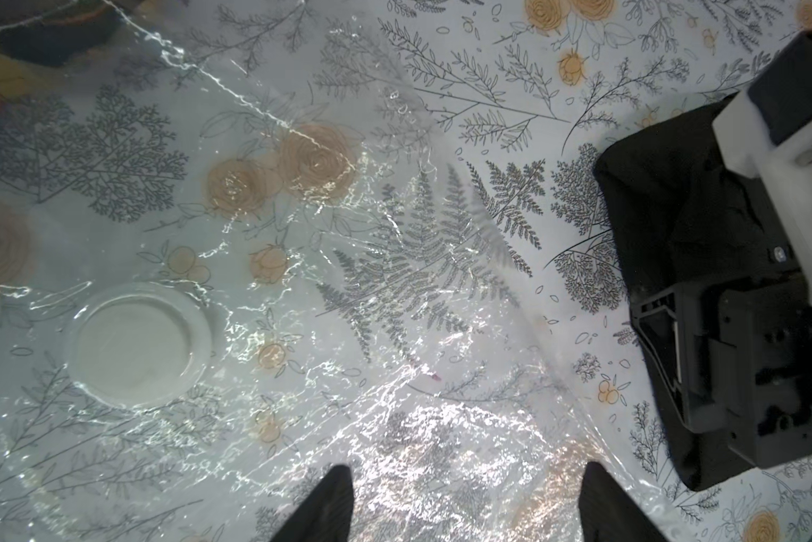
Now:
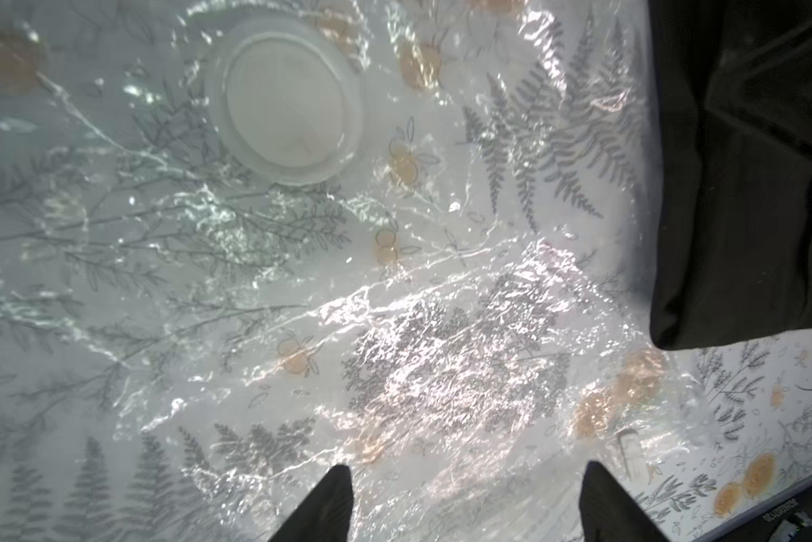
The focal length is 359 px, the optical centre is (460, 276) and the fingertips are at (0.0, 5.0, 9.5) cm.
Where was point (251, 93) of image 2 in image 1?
[98, 351]
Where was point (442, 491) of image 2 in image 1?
out of view
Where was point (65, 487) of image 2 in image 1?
out of view
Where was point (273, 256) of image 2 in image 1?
[163, 464]
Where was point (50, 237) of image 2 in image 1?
out of view
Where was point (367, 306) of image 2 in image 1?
[260, 484]
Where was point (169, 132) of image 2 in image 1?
[54, 390]
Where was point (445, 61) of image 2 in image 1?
[291, 253]
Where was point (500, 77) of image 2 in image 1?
[345, 249]
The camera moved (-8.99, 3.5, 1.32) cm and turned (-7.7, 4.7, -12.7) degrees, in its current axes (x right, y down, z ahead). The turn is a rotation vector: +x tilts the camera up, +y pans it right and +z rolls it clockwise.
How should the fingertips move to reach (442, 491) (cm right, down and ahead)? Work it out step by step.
Same point in image 1: out of view, so can't triangulate
Estimated depth ≈ 20.1 cm
Right of the camera ≈ -1.0 cm
Down from the camera ≈ 11.3 cm
From the fingertips = (right, down, depth) - fingertips = (-1.0, 11.3, 20.1) - (0.0, 5.0, 9.5) = (-1.0, 6.3, 10.6) cm
Would the fingertips close on that exact spot? no
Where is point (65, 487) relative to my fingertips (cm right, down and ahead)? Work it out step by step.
Same point in image 1: out of view, so can't triangulate
Estimated depth ≈ 14.1 cm
Right of the camera ≈ -15.6 cm
Down from the camera ≈ 7.8 cm
From the fingertips = (right, down, depth) - fingertips = (-15.6, 7.8, 14.1) - (0.0, 5.0, 9.5) = (-15.6, 2.8, 4.6) cm
Would the fingertips close on that exact spot? no
